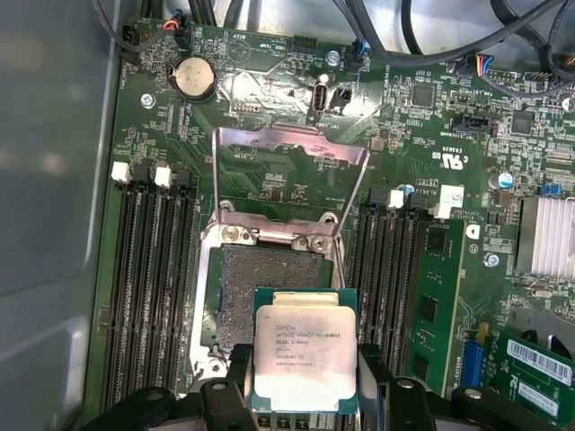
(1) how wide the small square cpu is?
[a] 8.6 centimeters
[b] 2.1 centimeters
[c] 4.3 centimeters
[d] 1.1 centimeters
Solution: [c] 4.3 centimeters
